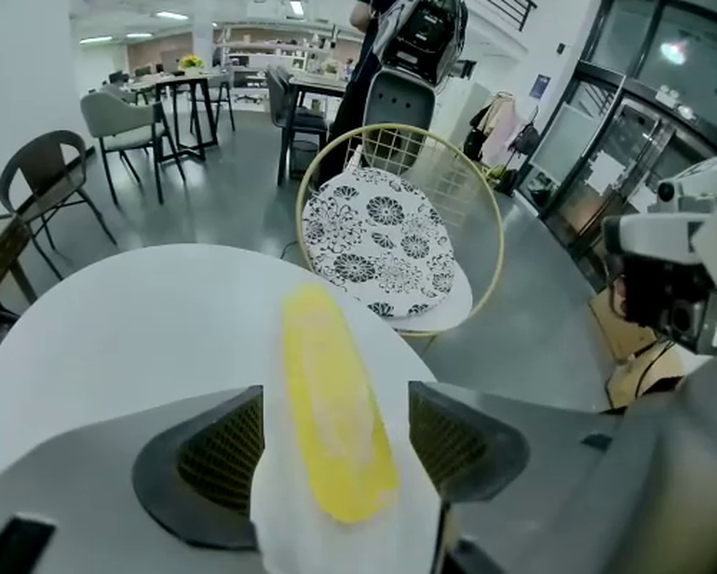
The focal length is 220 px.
Prompt: Depth estimate for the spot at pixel (262, 102), please.
Response: 9.2 feet.

Prompt: Depth estimate for the spot at pixel (528, 264), please.
Response: 7.1 feet.

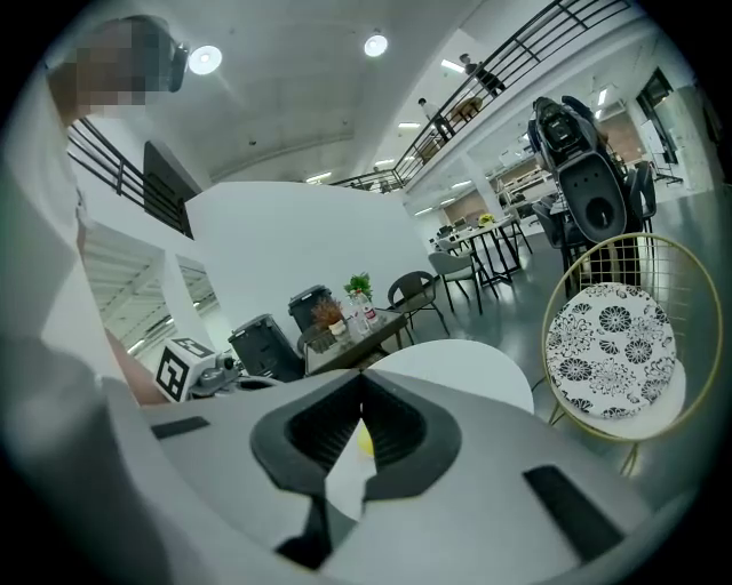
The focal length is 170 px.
Prompt: Depth estimate for the spot at pixel (345, 215), please.
Response: 9.8 feet.

Prompt: Depth estimate for the spot at pixel (316, 225), please.
Response: 9.2 feet.

